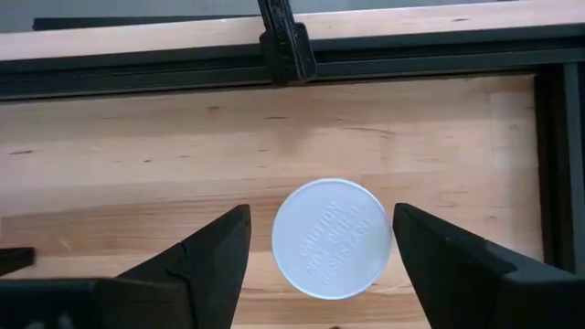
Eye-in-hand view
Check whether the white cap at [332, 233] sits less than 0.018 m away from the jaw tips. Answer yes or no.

Yes

